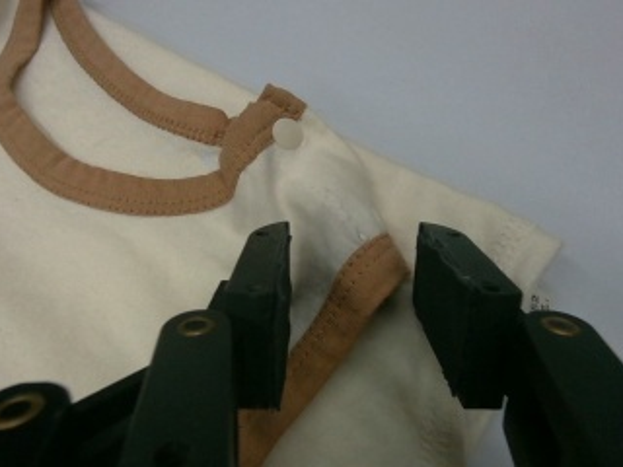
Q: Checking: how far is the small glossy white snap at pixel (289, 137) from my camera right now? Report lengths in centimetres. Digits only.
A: 11.3
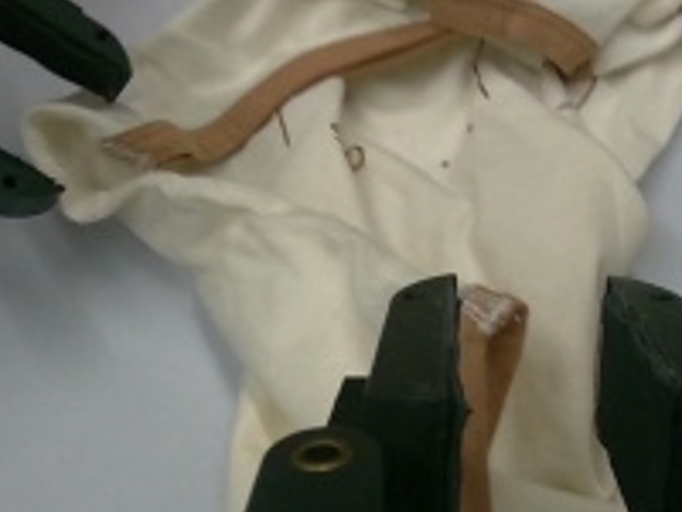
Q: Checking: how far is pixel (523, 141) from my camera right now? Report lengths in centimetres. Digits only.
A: 19.0
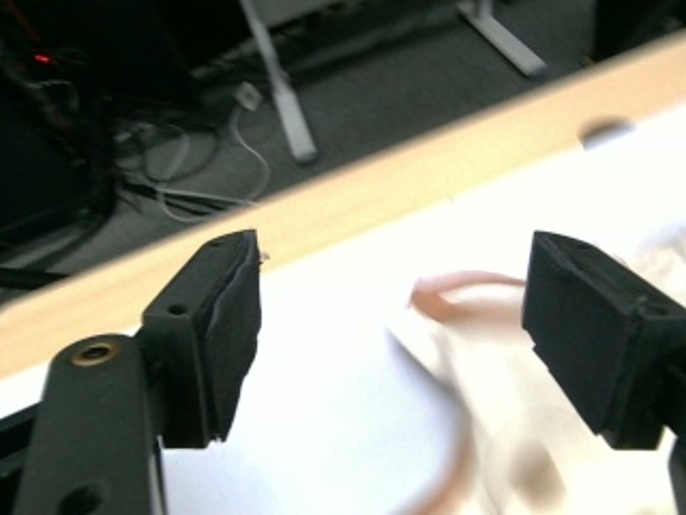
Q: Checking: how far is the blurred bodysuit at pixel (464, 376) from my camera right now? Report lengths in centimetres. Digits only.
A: 25.9
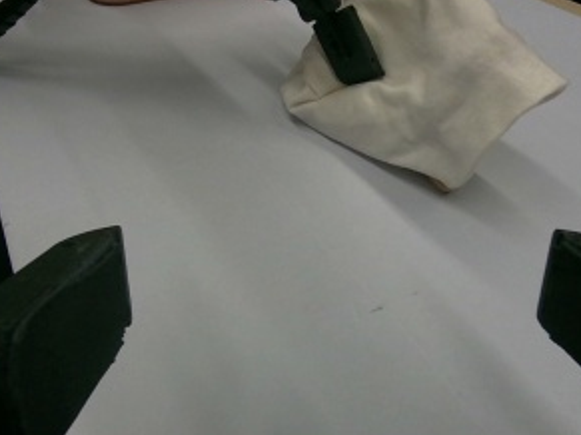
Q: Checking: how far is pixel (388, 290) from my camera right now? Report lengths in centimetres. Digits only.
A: 18.6
